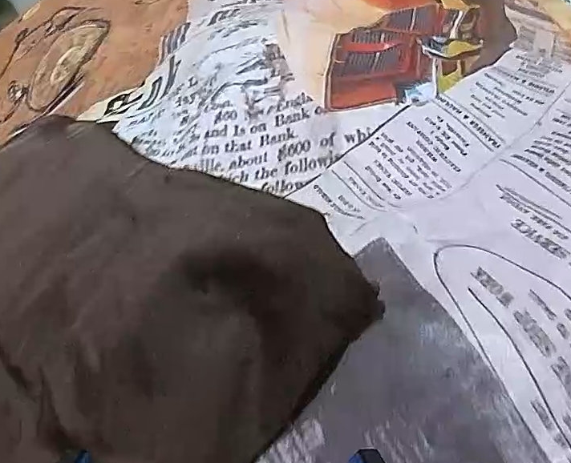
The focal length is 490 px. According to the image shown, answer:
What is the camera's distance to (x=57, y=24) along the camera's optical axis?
0.57m

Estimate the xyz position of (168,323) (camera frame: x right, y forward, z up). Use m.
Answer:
(-0.036, 0.149, -0.028)

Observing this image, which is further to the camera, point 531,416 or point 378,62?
point 378,62

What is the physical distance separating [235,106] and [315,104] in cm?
4.5

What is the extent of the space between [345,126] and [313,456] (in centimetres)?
14.6

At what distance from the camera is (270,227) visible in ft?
0.52

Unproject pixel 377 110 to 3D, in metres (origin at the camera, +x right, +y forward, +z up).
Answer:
(0.043, 0.224, 0.057)

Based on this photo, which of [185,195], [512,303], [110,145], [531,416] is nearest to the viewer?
[531,416]

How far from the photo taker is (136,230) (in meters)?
0.18

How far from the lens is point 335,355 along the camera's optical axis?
0.15 meters

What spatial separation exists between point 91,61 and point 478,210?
445 millimetres

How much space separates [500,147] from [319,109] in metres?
0.09

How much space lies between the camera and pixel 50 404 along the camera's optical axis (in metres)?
0.15

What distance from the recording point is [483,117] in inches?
8.10

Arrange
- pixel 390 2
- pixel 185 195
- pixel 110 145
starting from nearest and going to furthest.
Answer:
pixel 185 195, pixel 110 145, pixel 390 2

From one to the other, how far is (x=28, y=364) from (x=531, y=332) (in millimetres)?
174

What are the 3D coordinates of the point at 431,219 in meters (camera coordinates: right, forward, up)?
(0.053, 0.176, 0.006)

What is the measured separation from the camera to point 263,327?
0.15 m

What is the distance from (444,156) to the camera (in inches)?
7.85

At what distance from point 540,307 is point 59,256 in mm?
176

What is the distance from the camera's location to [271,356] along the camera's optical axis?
0.15 metres

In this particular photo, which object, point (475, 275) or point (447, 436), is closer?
point (447, 436)

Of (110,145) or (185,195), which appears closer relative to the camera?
(185,195)
